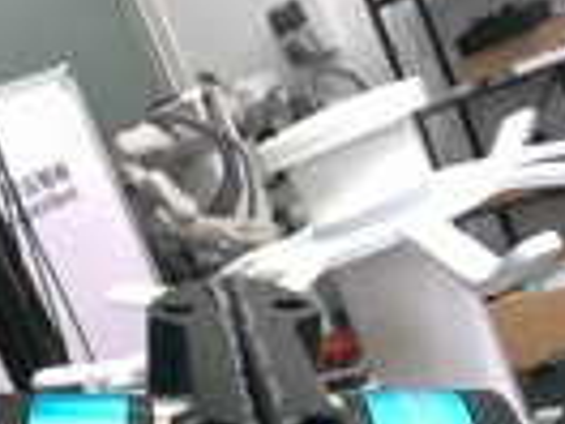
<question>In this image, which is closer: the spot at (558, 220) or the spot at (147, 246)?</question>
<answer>the spot at (147, 246)</answer>
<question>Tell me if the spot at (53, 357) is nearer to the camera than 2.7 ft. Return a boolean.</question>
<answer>false</answer>
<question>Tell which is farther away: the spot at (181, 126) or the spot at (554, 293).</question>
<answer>the spot at (181, 126)</answer>
